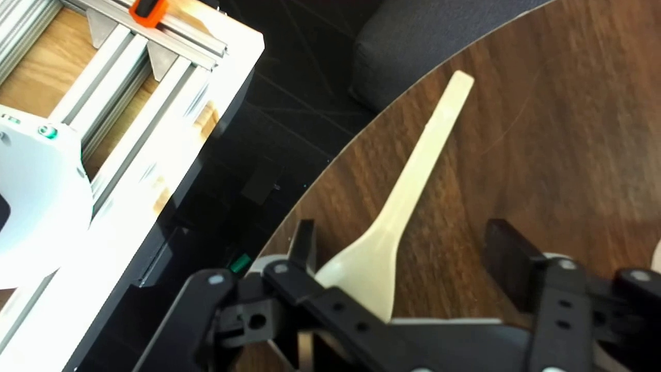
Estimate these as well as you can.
does the spoon at 408,191 sit further than 0.1 m away from the lens
Yes.
depth of the surface at 440,190
0.178 m.
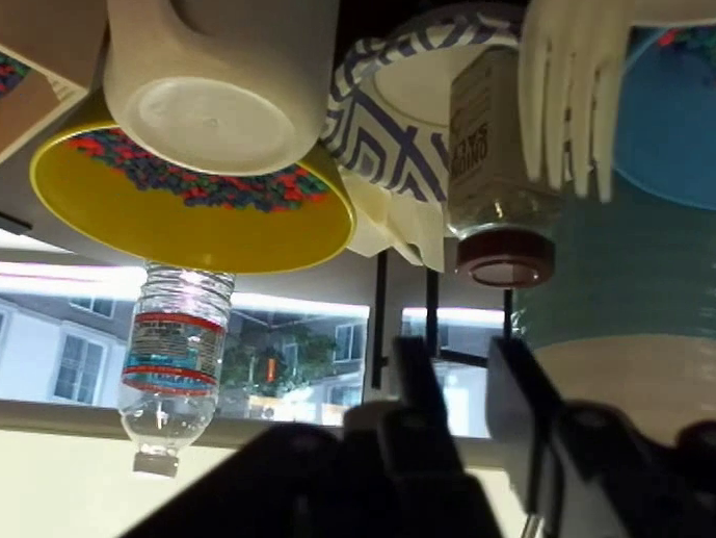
does the surface at 56,28 sit further than 0.47 m away from the lens
No.
depth of the surface at 235,242
0.512 m.
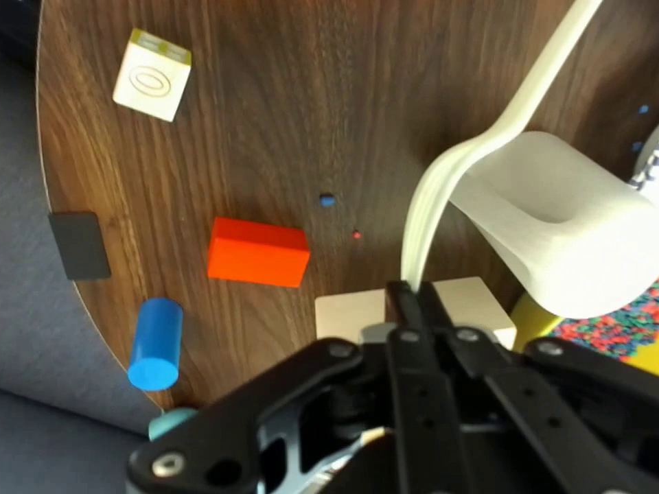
does the surface at 185,395 sit further than 0.3 m away from the lens
Yes.
depth of the surface at 433,311
0.145 m.
